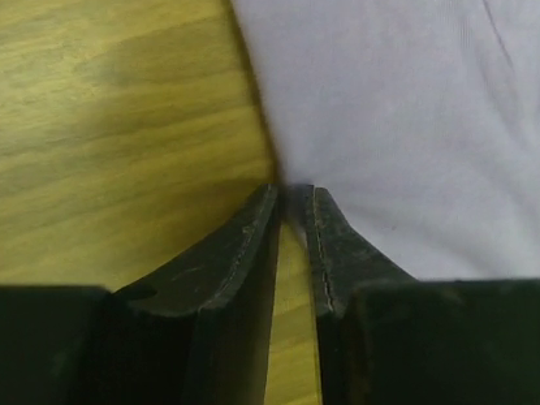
Measured along the approach axis, the fingertips are short of the cloth at pixel x=480, y=1 by 0.046 meters.
Horizontally, the cloth at pixel x=480, y=1 is offset from the gripper to the right.
